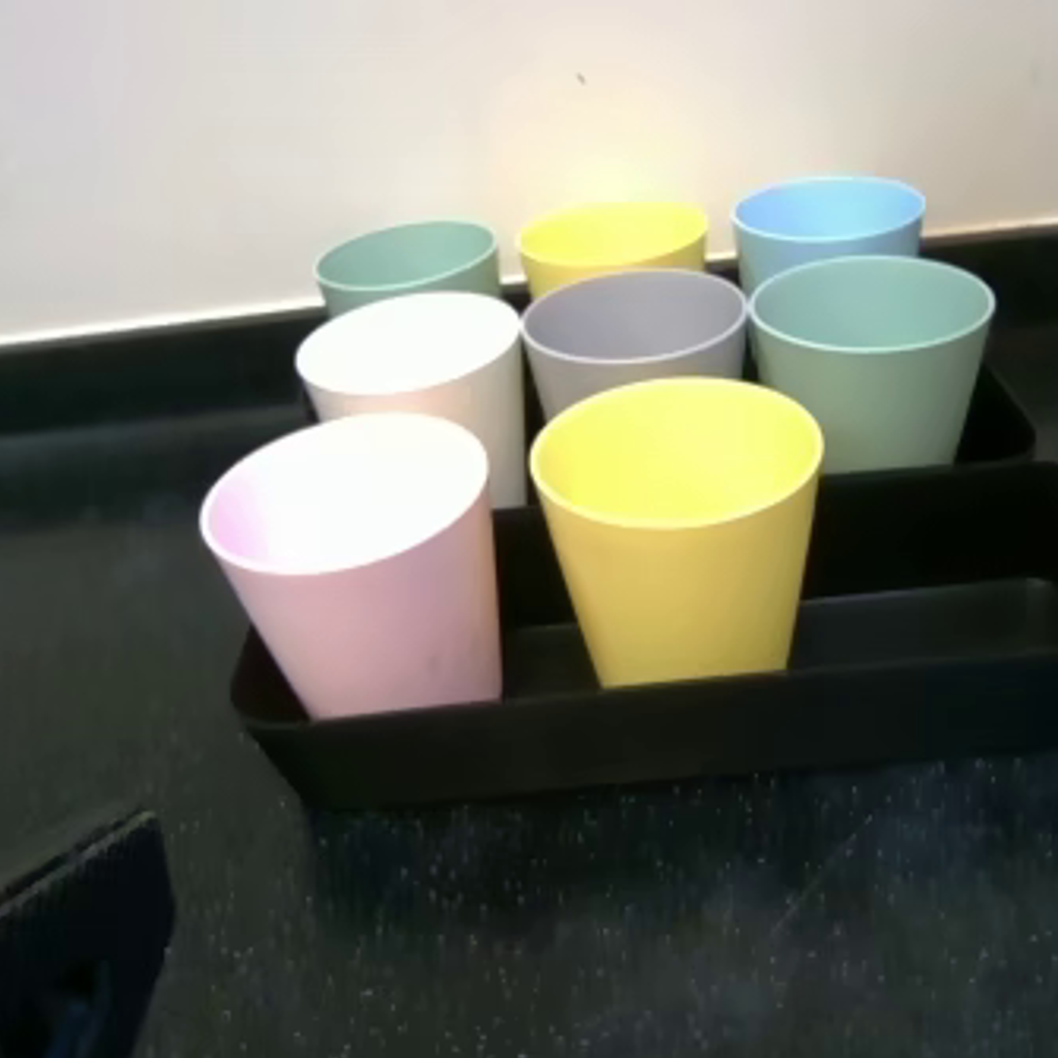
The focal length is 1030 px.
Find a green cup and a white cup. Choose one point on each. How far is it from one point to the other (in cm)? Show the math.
Green cup: pixel (870, 320), depth ≈ 36.9 cm
White cup: pixel (380, 358), depth ≈ 36.7 cm
Gap across the image ≈ 17.6 cm
Depth gap = 36.9 - 36.7 = 0.2 cm
Straight-line distance = √(gap across the image² + depth gap²) = √(17.6² + 0.2²) = 17.6 cm
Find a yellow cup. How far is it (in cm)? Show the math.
Position in the image: (674, 459)
Opposite edges: (669, 381), (699, 674)
Apparent span = √((699 - 669)² + (674 - 381)²) = 295 px
True span ≈ 8.5 cm
Distance from the camera = focal length × true span / apparent span = 1030 × 8.5 / 295 = 29.7 cm
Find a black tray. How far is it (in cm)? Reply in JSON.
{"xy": [1005, 601], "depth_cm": 33.3}
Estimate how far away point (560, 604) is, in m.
0.35
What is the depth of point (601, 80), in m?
0.44
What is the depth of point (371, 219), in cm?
47.0
